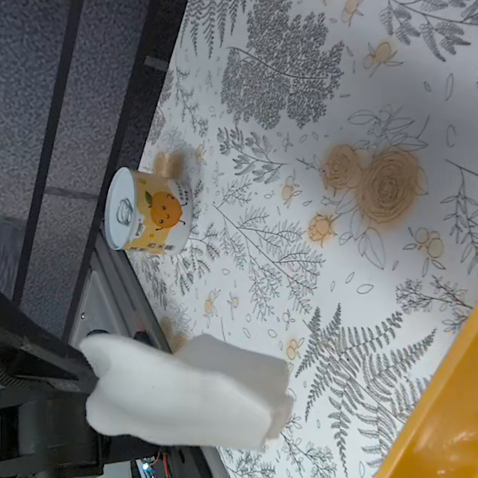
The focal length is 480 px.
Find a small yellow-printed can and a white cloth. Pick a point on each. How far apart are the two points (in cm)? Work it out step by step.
Small yellow-printed can: at (149, 220), depth ≈ 44.6 cm
White cloth: at (206, 395), depth ≈ 15.5 cm
Gap in the image plane ≈ 10.7 cm
Depth gap = 44.6 - 15.5 = 29.1 cm
Straight-line distance = √(gap in the image plane² + depth gap²) = √(10.7² + 29.1²) = 31.0 cm
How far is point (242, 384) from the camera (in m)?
0.153
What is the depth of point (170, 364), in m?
0.159
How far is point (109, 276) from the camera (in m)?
0.651
